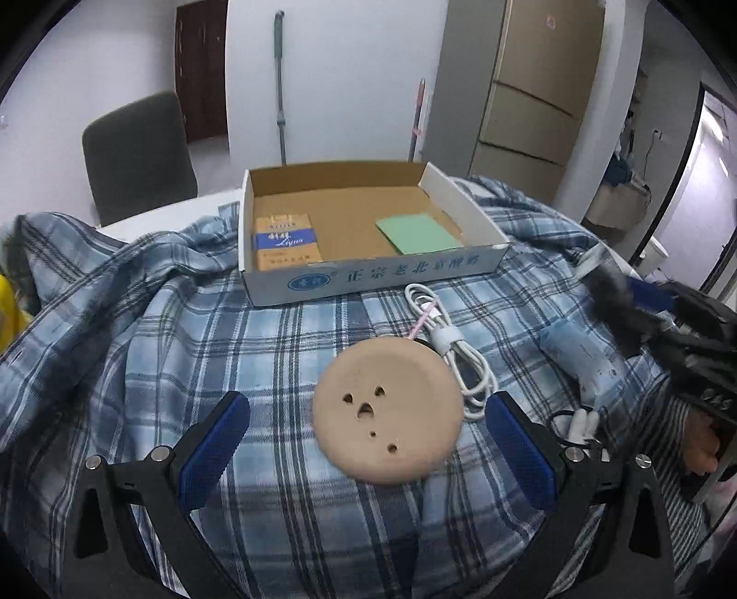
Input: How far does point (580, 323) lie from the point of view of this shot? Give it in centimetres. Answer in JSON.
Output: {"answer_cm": 24.4}
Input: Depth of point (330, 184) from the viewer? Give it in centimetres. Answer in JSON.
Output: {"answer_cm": 33.4}
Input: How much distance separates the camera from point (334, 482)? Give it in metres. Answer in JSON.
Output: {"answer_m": 0.137}
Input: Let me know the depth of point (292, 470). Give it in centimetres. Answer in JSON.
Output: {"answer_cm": 13.9}
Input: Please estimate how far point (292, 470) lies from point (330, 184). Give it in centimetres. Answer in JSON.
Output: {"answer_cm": 31.8}
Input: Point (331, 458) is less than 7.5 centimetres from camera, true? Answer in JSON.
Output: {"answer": false}
